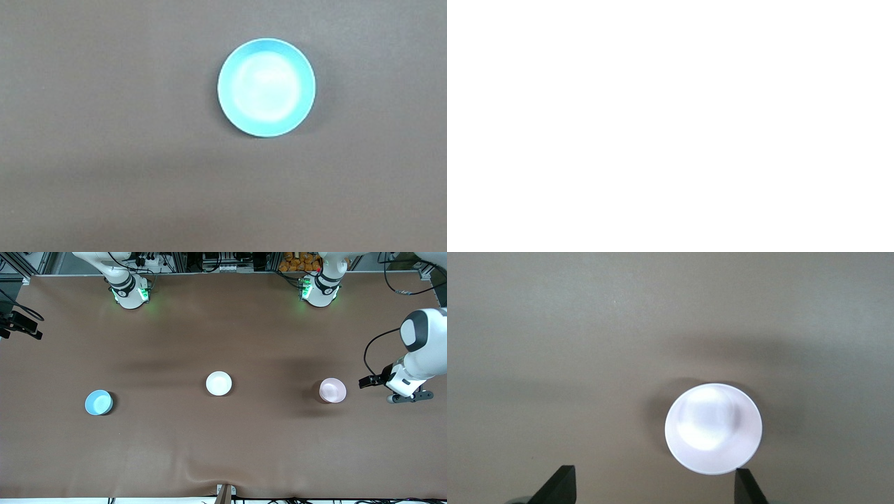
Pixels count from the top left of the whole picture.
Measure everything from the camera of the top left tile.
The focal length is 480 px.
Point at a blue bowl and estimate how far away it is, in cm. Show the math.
Location: (267, 88)
Opposite edges: (266, 38), (266, 137)
Apparent size = 137 - 38 = 99 px
Real size ≈ 12.5 cm
Depth = focal length · real size / apparent size = 480 · 12.5 / 99 = 60.6 cm
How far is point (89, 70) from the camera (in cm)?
63.7
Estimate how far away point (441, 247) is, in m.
0.66
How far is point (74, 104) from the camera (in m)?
0.65
